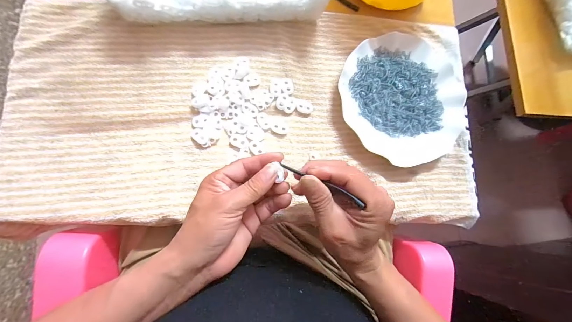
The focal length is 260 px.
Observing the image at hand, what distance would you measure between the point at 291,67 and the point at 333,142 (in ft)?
0.39

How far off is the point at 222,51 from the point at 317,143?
178 mm

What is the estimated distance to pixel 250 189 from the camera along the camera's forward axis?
0.25m

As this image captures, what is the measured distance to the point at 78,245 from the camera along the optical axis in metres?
0.29

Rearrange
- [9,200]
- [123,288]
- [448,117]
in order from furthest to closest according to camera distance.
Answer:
[448,117]
[9,200]
[123,288]

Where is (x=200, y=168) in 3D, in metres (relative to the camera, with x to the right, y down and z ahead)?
(-0.104, 0.009, 0.316)

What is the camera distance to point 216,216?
9.25 inches

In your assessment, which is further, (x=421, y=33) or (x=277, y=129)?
(x=421, y=33)

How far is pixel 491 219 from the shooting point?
1165mm

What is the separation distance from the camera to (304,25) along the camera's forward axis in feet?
1.22

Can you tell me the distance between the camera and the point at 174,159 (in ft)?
1.02

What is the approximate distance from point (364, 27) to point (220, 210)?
0.34m

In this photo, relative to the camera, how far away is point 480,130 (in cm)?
111.6

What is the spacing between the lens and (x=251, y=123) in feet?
1.09

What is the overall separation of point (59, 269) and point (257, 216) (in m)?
0.21

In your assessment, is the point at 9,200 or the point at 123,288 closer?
the point at 123,288

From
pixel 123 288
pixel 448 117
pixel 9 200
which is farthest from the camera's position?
pixel 448 117

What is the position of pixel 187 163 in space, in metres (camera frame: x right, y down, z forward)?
(-0.119, 0.003, 0.314)

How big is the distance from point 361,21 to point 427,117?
0.564ft

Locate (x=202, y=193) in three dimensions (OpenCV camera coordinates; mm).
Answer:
(-84, 33, 262)

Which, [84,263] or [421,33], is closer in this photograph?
[84,263]

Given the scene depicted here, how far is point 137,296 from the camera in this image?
23.2 centimetres

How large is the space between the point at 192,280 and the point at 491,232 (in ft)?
4.53
